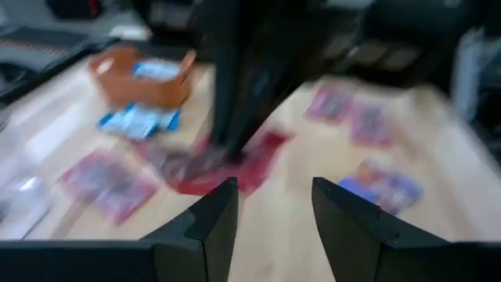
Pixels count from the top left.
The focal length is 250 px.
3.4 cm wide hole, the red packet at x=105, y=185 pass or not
No.

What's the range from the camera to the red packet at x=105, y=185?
29.2 cm.

